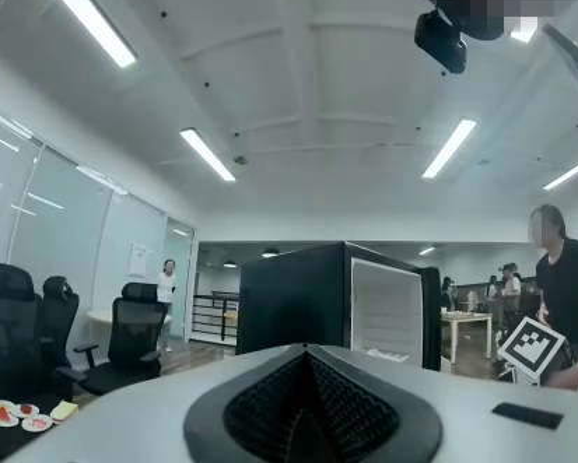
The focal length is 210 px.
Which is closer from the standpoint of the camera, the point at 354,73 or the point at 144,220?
the point at 354,73

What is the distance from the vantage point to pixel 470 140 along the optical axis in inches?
107.90

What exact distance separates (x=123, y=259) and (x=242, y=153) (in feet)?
8.930

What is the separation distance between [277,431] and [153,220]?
393.3 cm

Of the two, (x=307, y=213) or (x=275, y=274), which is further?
(x=307, y=213)

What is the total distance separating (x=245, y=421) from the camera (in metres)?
0.060

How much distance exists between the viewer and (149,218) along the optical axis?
3.174 m

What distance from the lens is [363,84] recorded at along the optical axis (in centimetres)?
240.8

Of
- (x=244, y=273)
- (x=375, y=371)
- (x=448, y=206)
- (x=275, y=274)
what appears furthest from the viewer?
(x=448, y=206)

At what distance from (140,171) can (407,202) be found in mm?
4669

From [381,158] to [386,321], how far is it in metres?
3.665

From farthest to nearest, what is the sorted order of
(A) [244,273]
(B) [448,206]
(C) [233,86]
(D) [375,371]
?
(B) [448,206] → (C) [233,86] → (A) [244,273] → (D) [375,371]

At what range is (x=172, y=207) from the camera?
147.26 inches

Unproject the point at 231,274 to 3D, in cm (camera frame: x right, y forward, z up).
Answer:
(-124.6, 445.8, -93.1)

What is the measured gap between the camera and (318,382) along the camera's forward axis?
0.289 ft

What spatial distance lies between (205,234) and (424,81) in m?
4.522

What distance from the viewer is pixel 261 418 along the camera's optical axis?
0.221 feet

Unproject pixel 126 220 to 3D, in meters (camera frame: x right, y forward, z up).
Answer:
(-2.382, 2.724, 0.188)

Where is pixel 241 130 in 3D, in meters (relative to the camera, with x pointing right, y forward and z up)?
(-0.811, 3.390, 1.704)

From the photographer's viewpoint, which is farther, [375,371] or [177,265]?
[177,265]

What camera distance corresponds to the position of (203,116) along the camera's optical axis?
9.297 ft

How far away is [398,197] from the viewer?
146.29 inches

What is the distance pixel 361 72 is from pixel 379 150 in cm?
147.0
